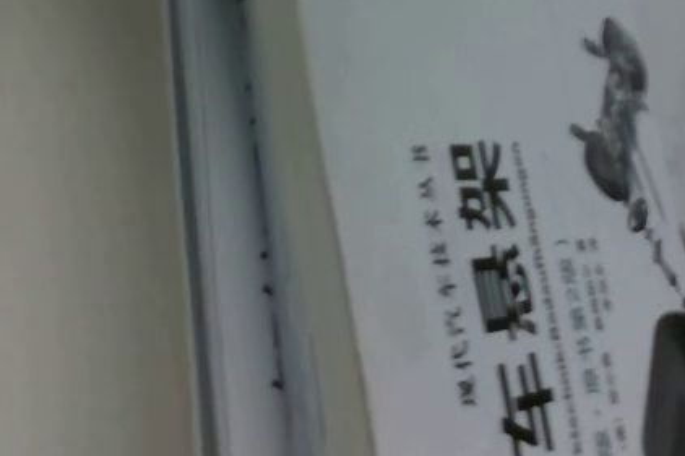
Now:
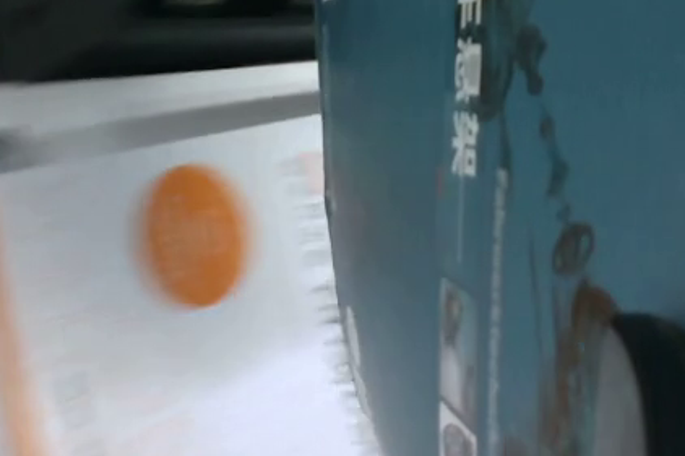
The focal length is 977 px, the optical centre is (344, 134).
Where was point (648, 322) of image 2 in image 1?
on the gripper
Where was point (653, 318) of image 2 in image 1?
on the gripper
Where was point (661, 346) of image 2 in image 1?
on the gripper
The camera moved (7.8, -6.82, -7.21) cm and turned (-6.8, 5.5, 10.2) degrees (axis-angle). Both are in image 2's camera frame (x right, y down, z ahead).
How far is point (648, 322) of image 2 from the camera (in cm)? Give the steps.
Match in image 1: it moves with the camera, so can't triangulate
Estimated depth ≈ 10.7 cm
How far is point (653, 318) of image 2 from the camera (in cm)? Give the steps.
Match in image 1: it moves with the camera, so can't triangulate
Estimated depth ≈ 10.9 cm
